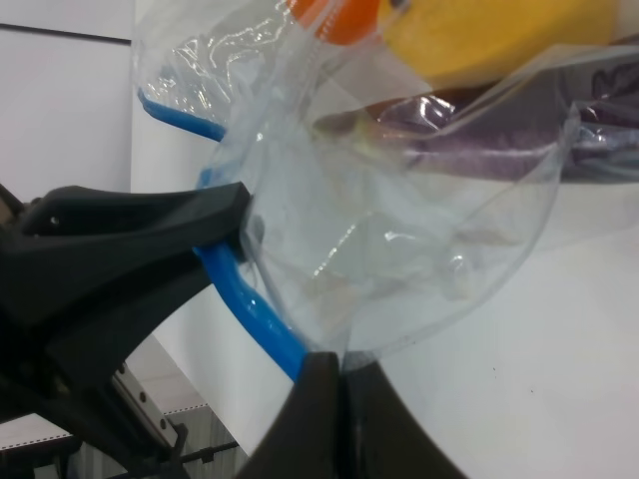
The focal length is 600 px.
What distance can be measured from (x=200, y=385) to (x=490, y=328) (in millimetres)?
343

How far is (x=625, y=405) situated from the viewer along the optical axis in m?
0.228

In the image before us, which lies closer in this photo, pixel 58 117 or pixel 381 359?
pixel 381 359

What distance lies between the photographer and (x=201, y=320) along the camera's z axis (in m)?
0.546

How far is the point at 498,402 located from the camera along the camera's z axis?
0.275 m

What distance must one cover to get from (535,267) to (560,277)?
12 millimetres

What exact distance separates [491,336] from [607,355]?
0.054m

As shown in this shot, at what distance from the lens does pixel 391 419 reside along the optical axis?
9.0 centimetres

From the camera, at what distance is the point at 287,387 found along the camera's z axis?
426 mm

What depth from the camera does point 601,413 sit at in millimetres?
235

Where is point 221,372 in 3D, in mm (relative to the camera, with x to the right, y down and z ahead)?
(-82, 110, 514)

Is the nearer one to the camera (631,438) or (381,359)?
(631,438)

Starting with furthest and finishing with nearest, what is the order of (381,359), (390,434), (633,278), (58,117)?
1. (58,117)
2. (381,359)
3. (633,278)
4. (390,434)

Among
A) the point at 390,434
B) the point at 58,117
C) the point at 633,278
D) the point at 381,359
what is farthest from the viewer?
the point at 58,117

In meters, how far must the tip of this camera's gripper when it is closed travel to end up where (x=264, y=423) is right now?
0.353

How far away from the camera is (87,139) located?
0.767m

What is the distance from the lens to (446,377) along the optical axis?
300 millimetres

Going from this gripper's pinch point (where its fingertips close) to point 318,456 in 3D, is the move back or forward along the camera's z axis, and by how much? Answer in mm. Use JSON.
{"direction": "back", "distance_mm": 38}

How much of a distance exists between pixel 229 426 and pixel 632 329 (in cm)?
35.9

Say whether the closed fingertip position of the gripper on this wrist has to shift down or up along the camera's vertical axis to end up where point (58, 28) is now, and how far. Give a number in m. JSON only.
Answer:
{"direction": "up", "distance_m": 0.276}

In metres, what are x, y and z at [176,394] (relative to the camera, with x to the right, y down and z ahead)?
(-0.375, 0.402, 1.606)

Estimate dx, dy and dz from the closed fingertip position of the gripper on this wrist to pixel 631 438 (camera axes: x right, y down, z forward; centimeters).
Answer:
(11.2, 4.2, 10.6)

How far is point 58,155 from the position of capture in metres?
0.758

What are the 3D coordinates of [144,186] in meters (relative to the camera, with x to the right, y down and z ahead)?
(-0.194, -0.064, 0.678)

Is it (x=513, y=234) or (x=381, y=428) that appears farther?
(x=513, y=234)

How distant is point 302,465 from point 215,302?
45.0 cm
